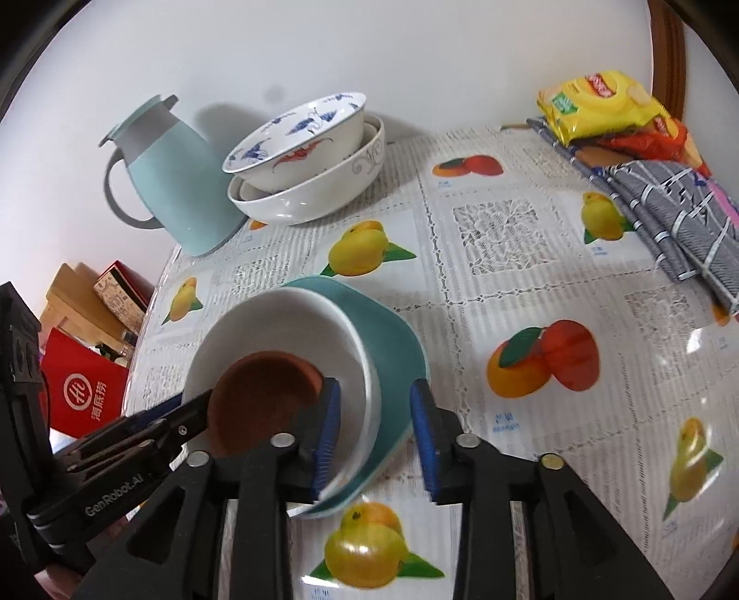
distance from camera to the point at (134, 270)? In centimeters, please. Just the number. 52.8
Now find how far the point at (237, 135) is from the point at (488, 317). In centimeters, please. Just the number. 42.9
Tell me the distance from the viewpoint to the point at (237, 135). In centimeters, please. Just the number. 33.6
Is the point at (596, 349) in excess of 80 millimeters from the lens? Yes.
